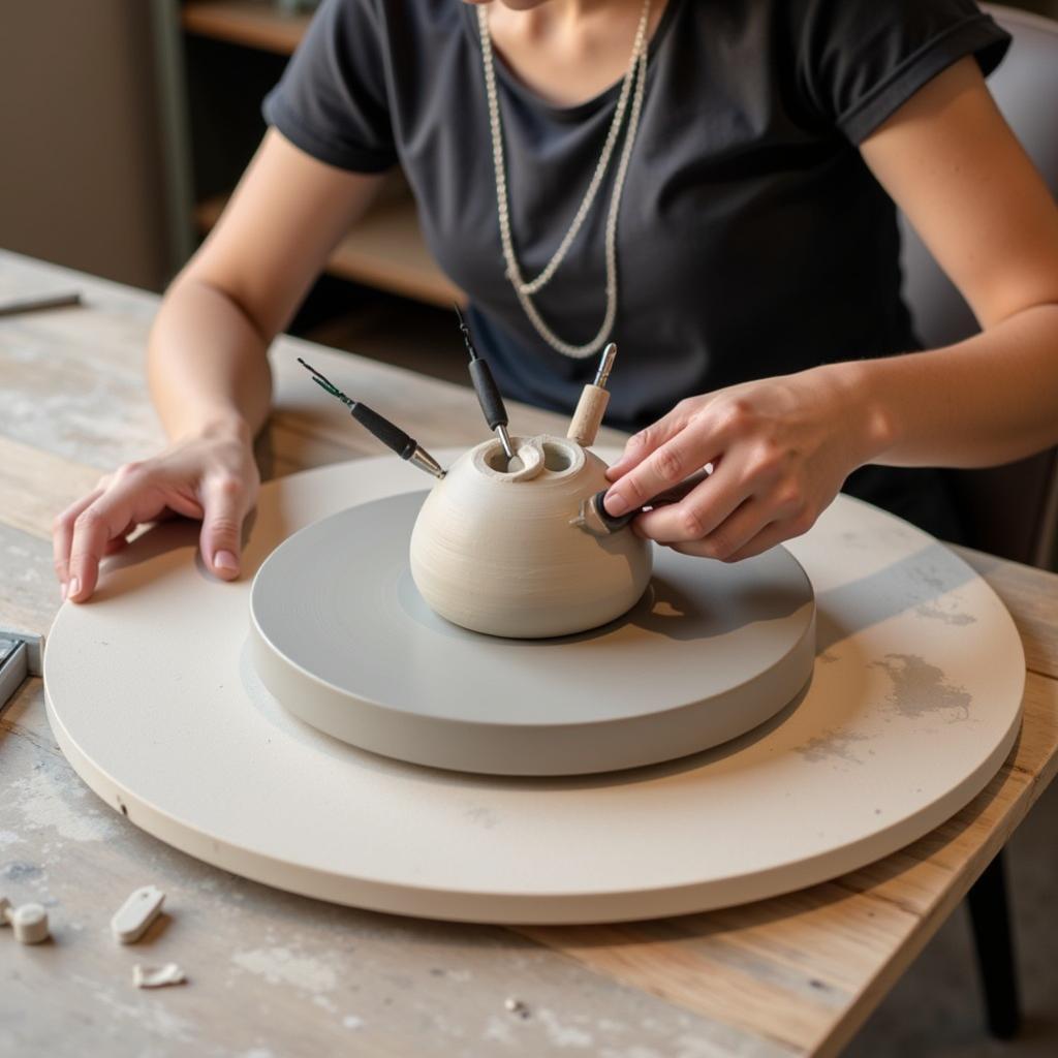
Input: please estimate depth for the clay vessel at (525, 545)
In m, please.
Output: roughly 1.36 metres
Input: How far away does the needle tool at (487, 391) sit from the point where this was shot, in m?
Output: roughly 1.47 metres
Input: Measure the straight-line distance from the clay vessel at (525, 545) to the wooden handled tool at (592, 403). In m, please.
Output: roughly 0.13 metres
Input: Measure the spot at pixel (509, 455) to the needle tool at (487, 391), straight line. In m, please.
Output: roughly 0.08 metres
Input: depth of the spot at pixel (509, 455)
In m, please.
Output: roughly 1.41 metres
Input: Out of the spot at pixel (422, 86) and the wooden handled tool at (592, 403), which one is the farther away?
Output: the spot at pixel (422, 86)
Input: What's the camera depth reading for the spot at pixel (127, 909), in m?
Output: roughly 1.26 metres
